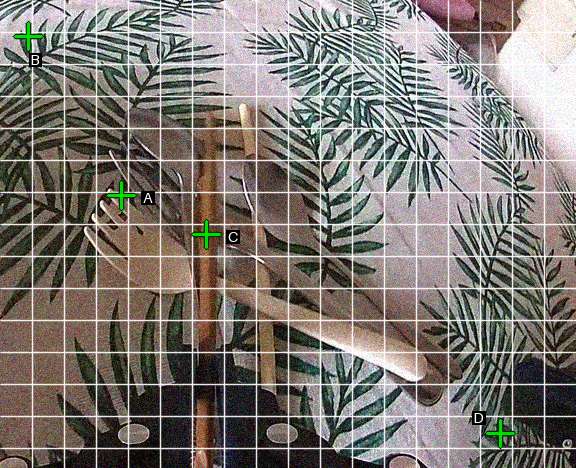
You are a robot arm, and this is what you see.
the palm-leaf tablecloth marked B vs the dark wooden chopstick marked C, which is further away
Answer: The palm-leaf tablecloth
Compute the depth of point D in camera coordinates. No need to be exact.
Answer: 17 centimeters
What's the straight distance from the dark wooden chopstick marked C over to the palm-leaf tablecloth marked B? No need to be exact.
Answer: 19 centimeters
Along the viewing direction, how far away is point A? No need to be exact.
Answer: 15 centimeters
